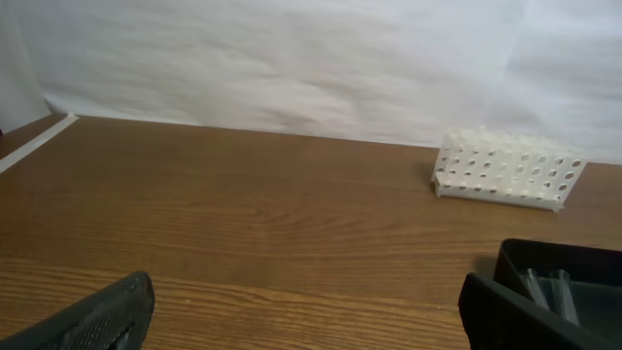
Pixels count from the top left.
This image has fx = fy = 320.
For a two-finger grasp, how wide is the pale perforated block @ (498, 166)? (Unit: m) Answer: 0.098 meters or so.
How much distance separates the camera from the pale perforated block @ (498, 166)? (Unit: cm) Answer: Approximately 44.2 centimeters.
